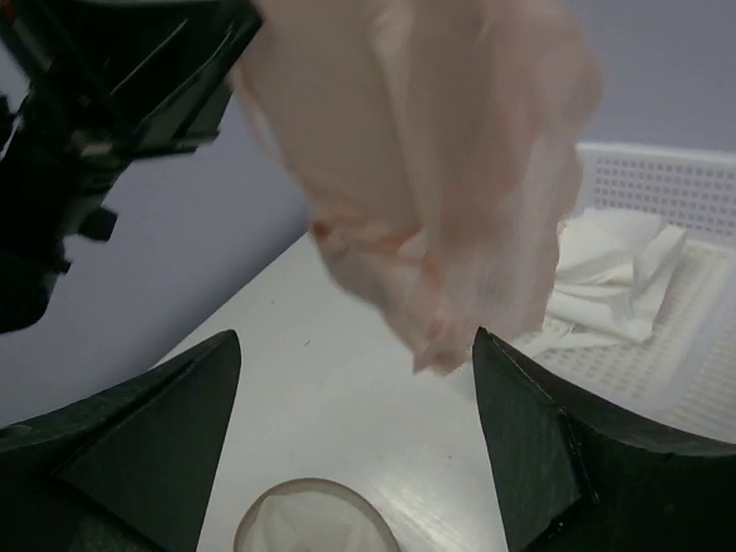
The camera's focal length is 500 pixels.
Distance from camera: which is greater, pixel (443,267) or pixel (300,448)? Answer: Pixel (300,448).
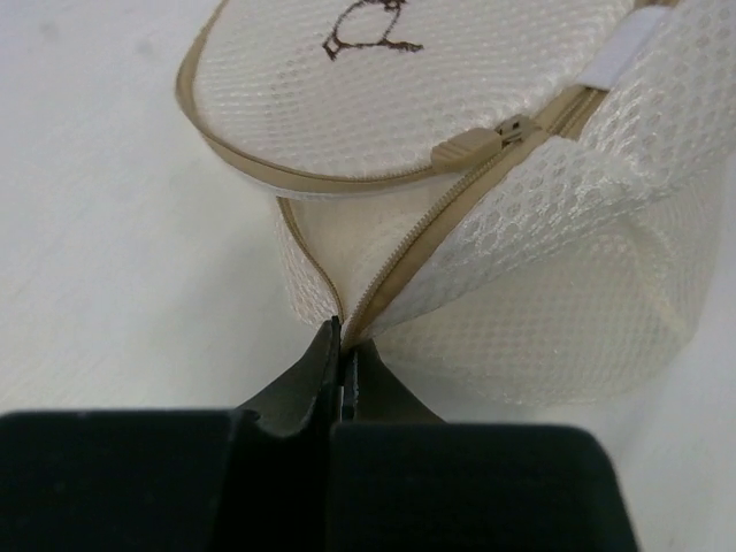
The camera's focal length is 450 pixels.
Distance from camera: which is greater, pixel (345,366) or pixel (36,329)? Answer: Pixel (36,329).
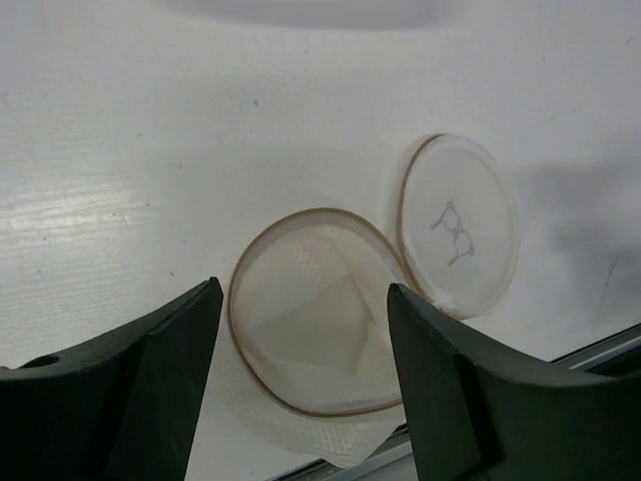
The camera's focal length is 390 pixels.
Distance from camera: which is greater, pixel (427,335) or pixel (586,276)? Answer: Pixel (586,276).
